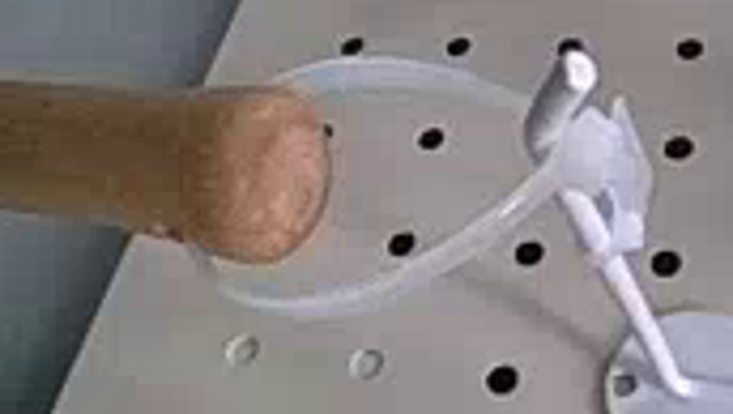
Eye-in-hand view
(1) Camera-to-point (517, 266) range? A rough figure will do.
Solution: Approximately 194 millimetres.
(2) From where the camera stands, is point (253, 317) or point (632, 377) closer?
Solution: It looks like point (632, 377) is nearer.
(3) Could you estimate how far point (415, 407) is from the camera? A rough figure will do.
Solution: About 184 millimetres from the camera.
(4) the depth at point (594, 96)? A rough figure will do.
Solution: I'd estimate 212 millimetres.
